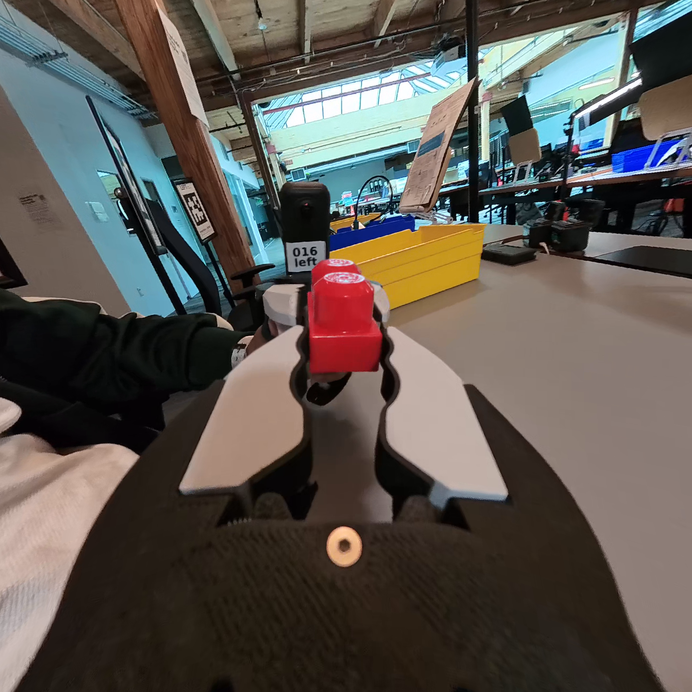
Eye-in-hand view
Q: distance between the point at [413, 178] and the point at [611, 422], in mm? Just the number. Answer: 1375
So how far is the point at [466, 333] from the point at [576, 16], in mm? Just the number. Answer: 8080
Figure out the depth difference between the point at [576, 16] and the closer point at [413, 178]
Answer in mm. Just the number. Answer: 3590
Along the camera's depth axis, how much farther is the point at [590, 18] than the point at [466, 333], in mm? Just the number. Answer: 4512
